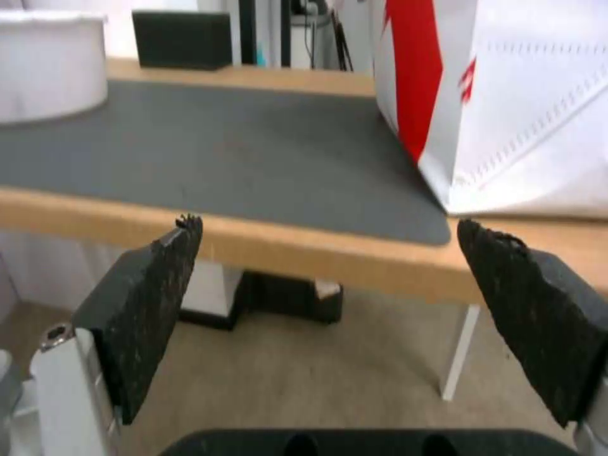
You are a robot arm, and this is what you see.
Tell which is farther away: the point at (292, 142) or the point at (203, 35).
the point at (203, 35)
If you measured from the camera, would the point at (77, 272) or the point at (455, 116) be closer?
the point at (455, 116)
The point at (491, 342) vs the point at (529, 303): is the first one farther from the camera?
yes
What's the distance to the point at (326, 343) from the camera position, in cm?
122.6 cm
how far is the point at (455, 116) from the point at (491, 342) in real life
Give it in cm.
129.9 cm
